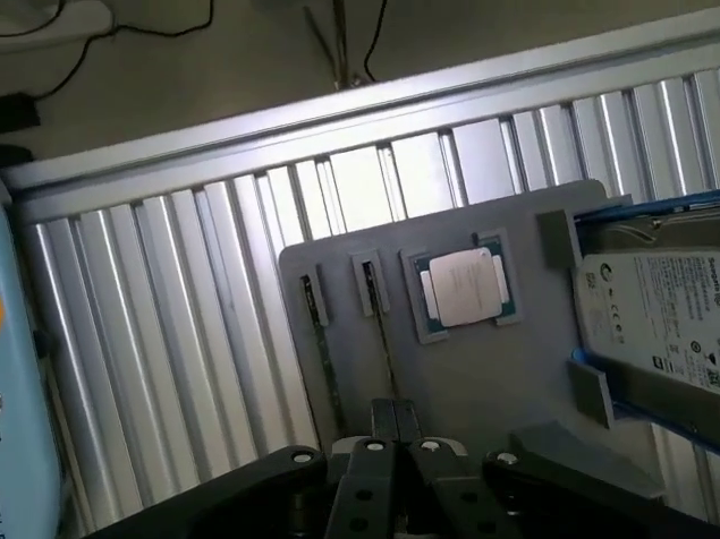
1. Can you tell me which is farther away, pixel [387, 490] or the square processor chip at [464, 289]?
the square processor chip at [464, 289]
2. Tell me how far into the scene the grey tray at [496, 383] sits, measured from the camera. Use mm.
278 millimetres
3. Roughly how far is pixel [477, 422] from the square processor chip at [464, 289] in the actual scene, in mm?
87 millimetres
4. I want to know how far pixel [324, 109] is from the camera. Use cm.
28.0 centimetres
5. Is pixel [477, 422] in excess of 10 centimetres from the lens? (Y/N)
Y
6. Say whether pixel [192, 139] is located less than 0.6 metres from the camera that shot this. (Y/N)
Y
